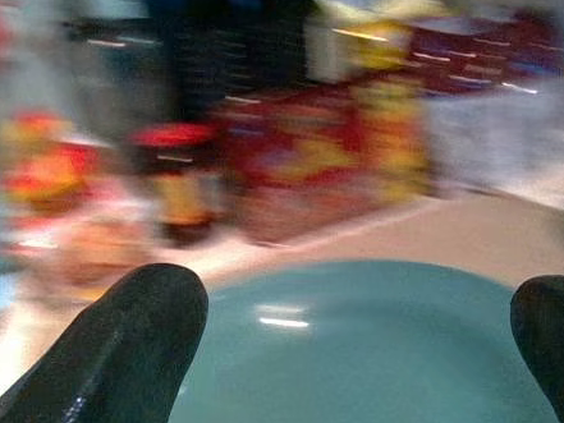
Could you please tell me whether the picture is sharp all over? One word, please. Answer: No
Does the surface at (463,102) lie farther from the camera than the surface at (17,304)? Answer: Yes
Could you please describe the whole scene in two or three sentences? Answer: Two dark gripper fingers reach in from the lower left and right, with a smooth blue-green rounded object between them on a pale surface. Behind it is a motion-blurred clutter of items, including a dark jar or bottle with a red top and a red and yellow package. Other indistinct dark, white and colourful shapes fill the background.
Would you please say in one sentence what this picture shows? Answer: A smooth blue-green rounded object, possibly a plate or bowl, sits on a pale surface between two dark gripper fingers, with blurry colourful packages and containers behind it.
